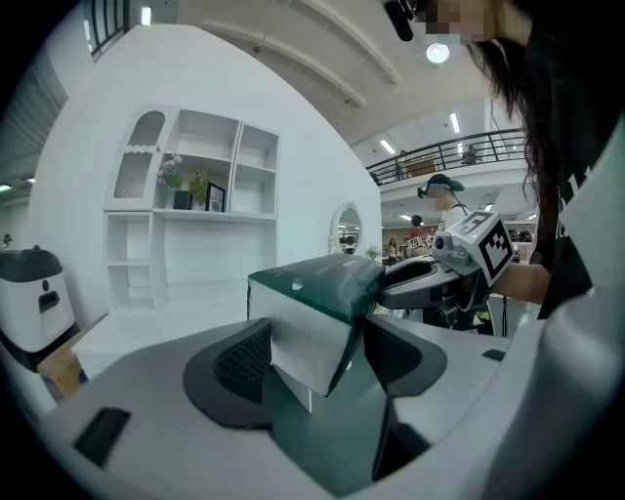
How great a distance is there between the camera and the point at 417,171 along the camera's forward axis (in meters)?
3.43

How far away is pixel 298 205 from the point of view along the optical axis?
131.6 cm

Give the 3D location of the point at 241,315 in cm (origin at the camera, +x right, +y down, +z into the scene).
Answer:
(-54.1, 51.8, 98.5)

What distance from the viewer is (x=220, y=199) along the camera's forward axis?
0.87m

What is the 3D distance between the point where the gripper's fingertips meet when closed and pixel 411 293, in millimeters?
108

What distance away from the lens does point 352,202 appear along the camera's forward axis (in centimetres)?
169.6

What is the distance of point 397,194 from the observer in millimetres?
3626

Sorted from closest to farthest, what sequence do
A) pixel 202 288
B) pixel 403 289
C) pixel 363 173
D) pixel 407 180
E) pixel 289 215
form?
pixel 403 289
pixel 202 288
pixel 289 215
pixel 363 173
pixel 407 180

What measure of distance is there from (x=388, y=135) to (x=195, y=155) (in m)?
5.97

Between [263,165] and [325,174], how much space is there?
0.72 meters

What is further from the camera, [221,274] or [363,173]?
[363,173]

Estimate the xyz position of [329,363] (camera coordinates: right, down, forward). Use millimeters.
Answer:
(9, 68, 73)

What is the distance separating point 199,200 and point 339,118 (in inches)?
223.29

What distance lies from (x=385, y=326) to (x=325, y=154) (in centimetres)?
186.0

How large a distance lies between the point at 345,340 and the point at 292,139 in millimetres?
1657

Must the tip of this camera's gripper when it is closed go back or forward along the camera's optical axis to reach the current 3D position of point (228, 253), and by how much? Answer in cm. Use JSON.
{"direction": "forward", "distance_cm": 83.9}

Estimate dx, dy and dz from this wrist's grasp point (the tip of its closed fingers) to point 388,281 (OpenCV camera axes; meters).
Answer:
(0.110, 0.001, 0.106)

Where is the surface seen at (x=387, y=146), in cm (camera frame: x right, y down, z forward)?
(280.8, -384.7, 467.3)

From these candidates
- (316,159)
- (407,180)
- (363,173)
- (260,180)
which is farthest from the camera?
(407,180)

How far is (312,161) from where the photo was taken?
141.9 centimetres

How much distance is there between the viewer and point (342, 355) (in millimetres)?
70

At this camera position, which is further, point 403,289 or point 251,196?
point 251,196

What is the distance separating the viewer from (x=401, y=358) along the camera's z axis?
0.166ft

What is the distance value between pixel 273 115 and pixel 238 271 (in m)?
1.48

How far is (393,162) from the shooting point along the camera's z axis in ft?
13.26

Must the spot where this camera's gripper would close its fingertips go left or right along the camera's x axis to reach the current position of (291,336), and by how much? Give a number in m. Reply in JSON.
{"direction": "left", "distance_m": 0.022}
